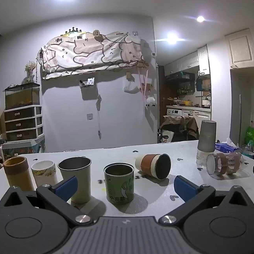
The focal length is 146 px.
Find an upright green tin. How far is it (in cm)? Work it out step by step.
Position in the image: (119, 184)
Edges: (105, 185), (134, 182)
Apparent size = sqrt((134 - 105)^2 + (185 - 182)^2) = 29 px
True size: about 6.8 cm
Distance from the camera = focal length * true size / apparent size = 146 * 6.8 / 29 = 34.2 cm
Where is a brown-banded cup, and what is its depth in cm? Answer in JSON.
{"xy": [153, 166], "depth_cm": 41.2}
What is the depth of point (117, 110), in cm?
131.6
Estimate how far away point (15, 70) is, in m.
1.006
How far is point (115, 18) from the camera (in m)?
1.065
